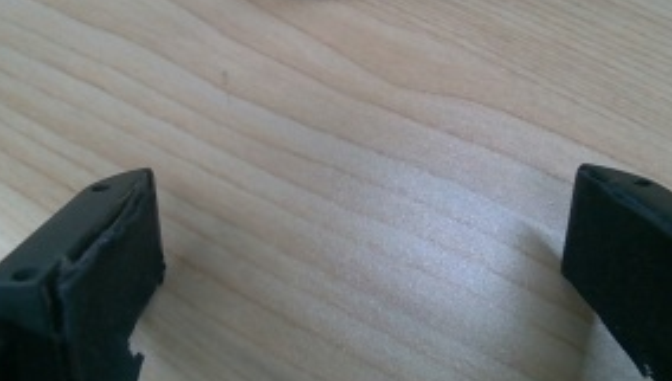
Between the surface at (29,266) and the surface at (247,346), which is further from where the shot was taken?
The surface at (247,346).
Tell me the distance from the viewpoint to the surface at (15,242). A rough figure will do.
106 mm.
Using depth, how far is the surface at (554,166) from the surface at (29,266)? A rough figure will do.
104 mm.
